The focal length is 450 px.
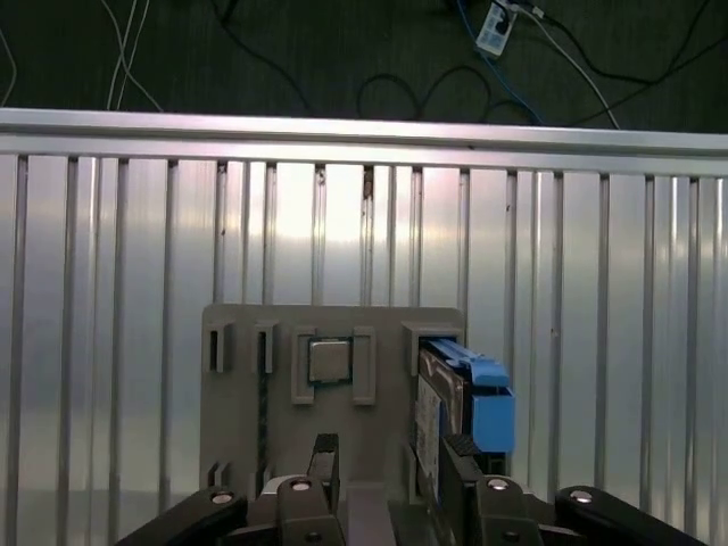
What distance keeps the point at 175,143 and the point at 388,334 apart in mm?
233

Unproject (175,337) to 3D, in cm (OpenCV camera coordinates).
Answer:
(-15.1, 4.7, 36.3)

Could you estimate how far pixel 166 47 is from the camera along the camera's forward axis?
1.203 meters

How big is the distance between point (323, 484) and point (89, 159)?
14.14 inches

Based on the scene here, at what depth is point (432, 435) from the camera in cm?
27.4

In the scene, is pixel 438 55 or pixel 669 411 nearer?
pixel 669 411

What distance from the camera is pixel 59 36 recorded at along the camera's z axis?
3.956 feet

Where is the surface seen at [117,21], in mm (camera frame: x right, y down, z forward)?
(-661, -700, 1204)

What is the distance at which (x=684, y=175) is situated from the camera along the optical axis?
1.246 ft

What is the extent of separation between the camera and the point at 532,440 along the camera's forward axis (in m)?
0.372

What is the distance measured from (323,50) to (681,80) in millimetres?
1001

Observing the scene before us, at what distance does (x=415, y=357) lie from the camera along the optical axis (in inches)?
12.80

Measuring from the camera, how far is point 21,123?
0.359 metres

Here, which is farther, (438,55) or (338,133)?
(438,55)

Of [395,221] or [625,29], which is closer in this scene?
[395,221]

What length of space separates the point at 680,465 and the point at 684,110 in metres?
1.244

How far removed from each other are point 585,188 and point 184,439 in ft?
1.282

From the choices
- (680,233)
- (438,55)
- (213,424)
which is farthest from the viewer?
(438,55)

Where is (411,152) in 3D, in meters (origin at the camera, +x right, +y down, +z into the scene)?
(0.041, -0.105, 0.374)

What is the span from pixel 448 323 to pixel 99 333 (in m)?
0.281

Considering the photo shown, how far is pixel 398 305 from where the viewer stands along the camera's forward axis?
0.368 m

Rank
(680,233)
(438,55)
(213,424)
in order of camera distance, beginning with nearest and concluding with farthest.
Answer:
1. (213,424)
2. (680,233)
3. (438,55)

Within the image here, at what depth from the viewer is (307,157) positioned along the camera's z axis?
37.0cm
